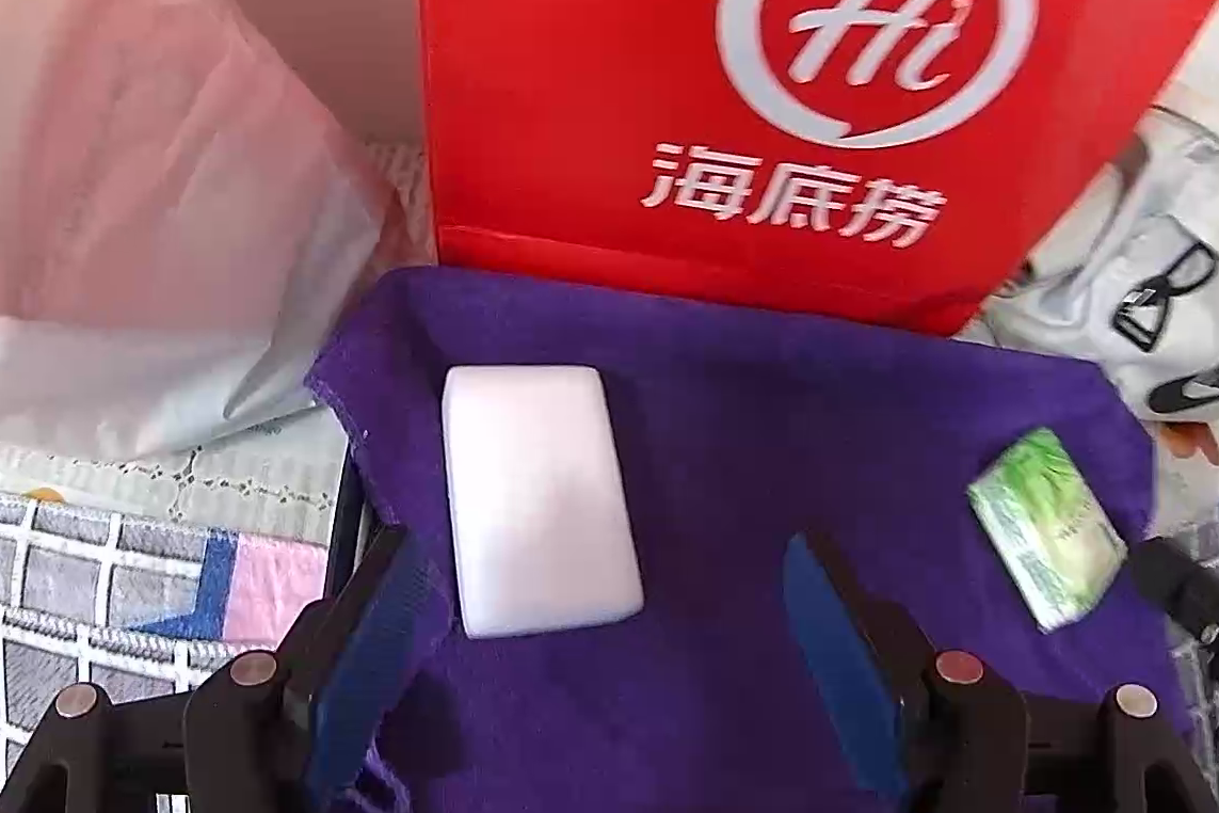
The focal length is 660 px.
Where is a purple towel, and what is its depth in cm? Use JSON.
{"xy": [645, 781], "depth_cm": 17.6}
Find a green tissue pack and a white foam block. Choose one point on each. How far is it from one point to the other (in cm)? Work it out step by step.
Green tissue pack: pixel (1036, 506), depth: about 22.0 cm
White foam block: pixel (544, 554), depth: about 17.9 cm
Difference in the image plane: about 19.1 cm
Depth difference = 22.0 - 17.9 = 4.1 cm
Straight-line distance = sqrt(difference in the image plane^2 + depth difference^2) = sqrt(19.1^2 + 4.1^2) = 19.5 cm
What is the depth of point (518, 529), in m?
0.18
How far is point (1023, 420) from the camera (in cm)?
25.7
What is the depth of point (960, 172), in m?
0.18
